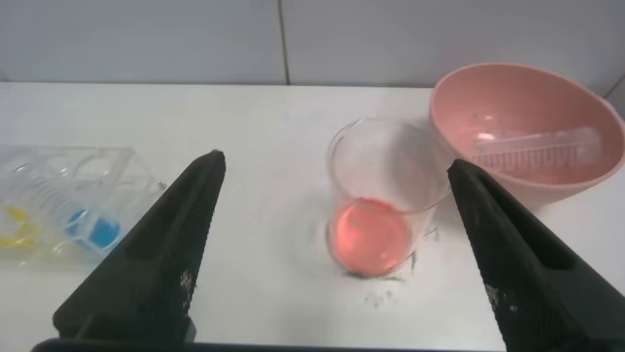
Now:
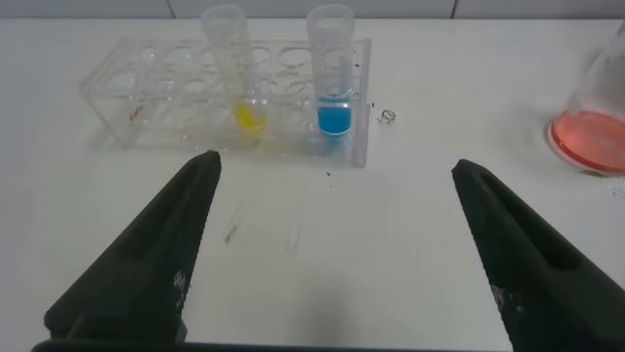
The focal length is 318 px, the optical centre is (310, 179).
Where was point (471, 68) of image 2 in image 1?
[284, 146]
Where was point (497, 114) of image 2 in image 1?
[290, 204]
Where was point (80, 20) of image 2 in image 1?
out of view
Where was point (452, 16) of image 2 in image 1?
[288, 82]
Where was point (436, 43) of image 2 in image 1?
[261, 115]
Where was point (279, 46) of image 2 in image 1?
[104, 119]
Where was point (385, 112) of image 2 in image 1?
hidden
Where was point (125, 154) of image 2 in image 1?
out of view
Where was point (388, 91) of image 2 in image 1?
hidden
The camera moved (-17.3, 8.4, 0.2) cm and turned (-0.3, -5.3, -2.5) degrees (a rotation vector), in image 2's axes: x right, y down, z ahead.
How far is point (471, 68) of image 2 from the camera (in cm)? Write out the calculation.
Match in image 1: (284, 146)
Lens distortion: small
Without the rotation = (284, 146) rotated by (0.3, 5.3, 2.5) degrees = (315, 144)
Parallax in x = 315 - 471 = -156 px
Pixels from centre = 315 - 310 = 5 px
Depth = (focal length × move right - pixels from centre × move ahead) / parallax = (318 × (-17.3) - 5 × 0.2) / (-156) = (-5501.4 - 1) / (-156) = -5502.4 / (-156) = 35.3 cm
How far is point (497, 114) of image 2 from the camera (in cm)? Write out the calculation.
Match in image 1: (290, 204)
Lens distortion: small
Without the rotation = (290, 204) rotated by (0.3, 5.3, 2.5) degrees = (318, 202)
Parallax in x = 318 - 497 = -179 px
Pixels from centre = 318 - 310 = 8 px
Depth = (focal length × move right - pixels from centre × move ahead) / parallax = (318 × (-17.3) - 8 × 0.2) / (-179) = (-5501.4 - 1.6) / (-179) = -5503 / (-179) = 30.7 cm
